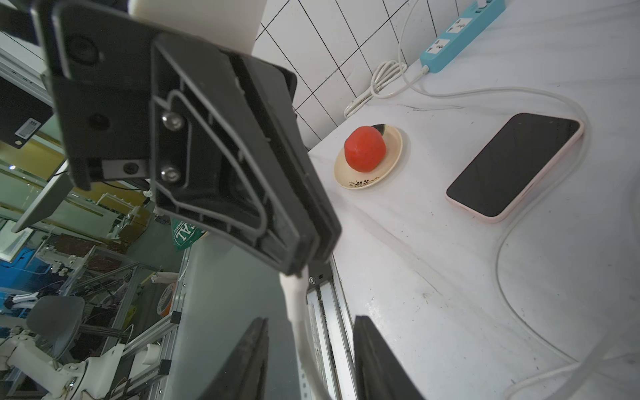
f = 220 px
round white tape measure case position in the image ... Not in view
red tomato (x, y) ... [365, 149]
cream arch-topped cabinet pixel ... No cream arch-topped cabinet visible
